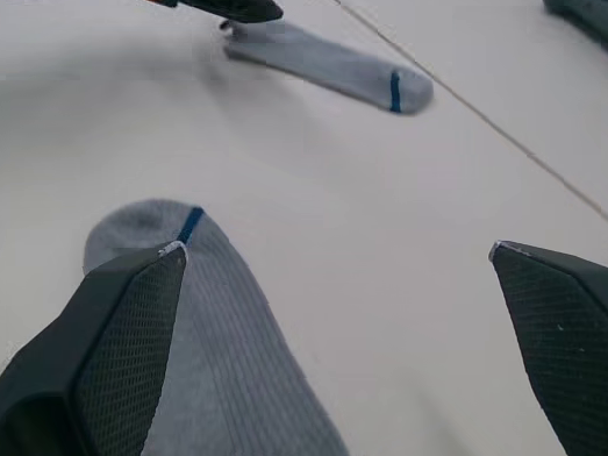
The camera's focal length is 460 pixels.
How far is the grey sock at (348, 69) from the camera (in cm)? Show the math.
True span: about 20.5 cm
Endpoints: (232, 31), (431, 97)
Span in the image = sqrt((431 - 232)^2 + (97 - 31)^2) = 210 px
Depth = focal length * true span / span in the image = 460 * 20.5 / 210 = 44.9 cm
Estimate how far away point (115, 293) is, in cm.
7.0
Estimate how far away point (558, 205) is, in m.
0.308
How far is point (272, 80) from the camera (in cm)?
40.0
